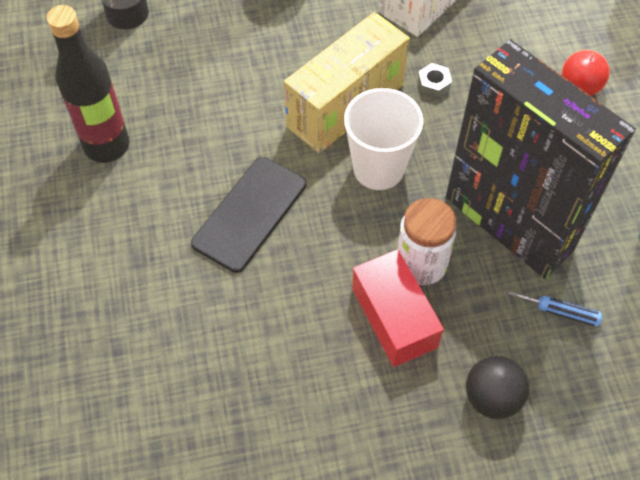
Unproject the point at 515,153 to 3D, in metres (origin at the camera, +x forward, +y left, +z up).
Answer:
(0.944, -0.204, 0.090)

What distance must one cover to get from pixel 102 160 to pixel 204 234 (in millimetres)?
174

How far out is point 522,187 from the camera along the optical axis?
97.4 cm

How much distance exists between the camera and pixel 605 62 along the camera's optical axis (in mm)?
1159

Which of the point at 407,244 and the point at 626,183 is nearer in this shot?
the point at 407,244

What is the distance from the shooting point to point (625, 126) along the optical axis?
0.868m

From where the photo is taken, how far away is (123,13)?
1.226 metres

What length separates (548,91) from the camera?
2.915 feet

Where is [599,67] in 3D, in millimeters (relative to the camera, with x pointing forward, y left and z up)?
(1151, -356, 220)

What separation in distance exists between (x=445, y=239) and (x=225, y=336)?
0.891ft

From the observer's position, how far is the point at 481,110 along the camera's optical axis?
0.941 metres

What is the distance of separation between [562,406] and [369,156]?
352 millimetres

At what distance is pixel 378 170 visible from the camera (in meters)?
1.073

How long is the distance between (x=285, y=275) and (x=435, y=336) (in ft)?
0.642

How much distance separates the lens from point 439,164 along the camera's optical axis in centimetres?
114.1

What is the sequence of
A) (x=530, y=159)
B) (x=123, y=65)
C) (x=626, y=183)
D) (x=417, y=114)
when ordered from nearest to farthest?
1. (x=530, y=159)
2. (x=417, y=114)
3. (x=626, y=183)
4. (x=123, y=65)

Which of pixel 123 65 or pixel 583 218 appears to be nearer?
pixel 583 218
